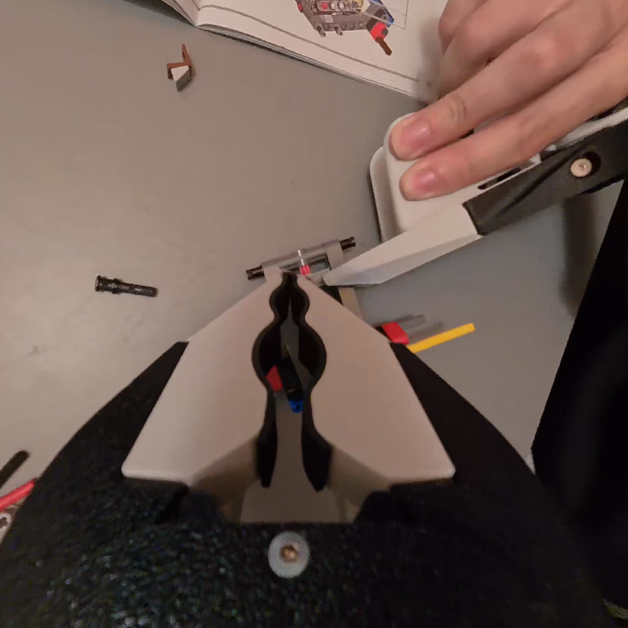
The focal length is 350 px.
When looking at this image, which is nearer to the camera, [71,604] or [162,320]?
[71,604]

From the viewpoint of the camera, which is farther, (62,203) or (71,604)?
(62,203)

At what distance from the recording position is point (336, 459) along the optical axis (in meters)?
0.07

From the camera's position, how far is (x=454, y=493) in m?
0.06

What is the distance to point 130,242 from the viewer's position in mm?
155

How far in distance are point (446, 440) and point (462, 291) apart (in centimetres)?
16.0

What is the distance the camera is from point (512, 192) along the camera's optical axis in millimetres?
133

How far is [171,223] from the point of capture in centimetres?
16.1

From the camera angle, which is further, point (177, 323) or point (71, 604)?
point (177, 323)

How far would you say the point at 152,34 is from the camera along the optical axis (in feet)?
0.52

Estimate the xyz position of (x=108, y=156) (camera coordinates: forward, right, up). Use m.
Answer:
(0.152, -0.094, 0.071)

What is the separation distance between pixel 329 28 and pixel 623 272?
0.840 ft

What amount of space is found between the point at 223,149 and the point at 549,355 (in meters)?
0.23

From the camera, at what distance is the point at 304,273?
170 mm

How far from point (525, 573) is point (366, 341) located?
0.06 meters

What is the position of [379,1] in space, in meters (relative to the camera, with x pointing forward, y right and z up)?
(0.195, 0.035, 0.171)

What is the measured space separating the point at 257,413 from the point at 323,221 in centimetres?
13.2

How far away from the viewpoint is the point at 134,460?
6.4 centimetres

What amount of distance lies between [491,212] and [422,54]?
0.423ft

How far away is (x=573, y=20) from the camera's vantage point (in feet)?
0.38

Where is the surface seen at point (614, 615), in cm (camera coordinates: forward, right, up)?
(30.9, 25.0, -25.3)
